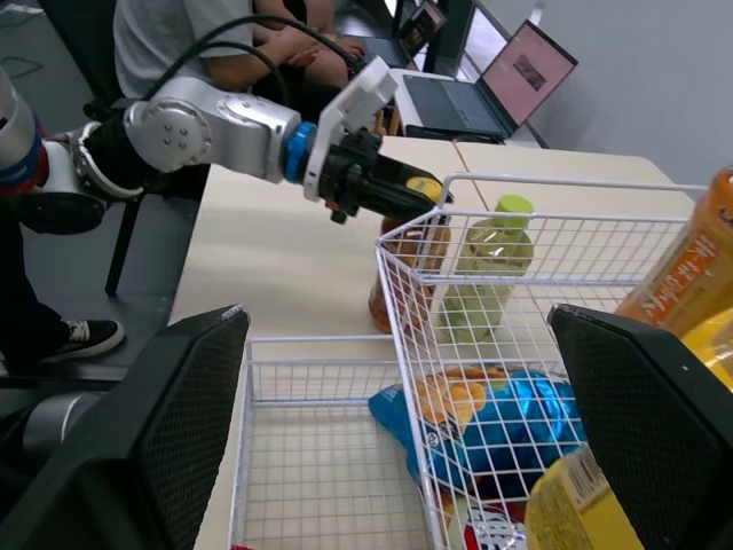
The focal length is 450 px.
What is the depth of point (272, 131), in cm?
35.1
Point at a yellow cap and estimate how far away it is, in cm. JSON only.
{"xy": [426, 186], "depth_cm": 36.9}
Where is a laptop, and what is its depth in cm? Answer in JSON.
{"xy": [489, 108], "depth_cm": 112.6}
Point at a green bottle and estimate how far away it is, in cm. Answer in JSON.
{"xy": [497, 249], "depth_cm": 38.2}
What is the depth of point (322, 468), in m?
0.347
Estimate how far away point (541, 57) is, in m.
1.065
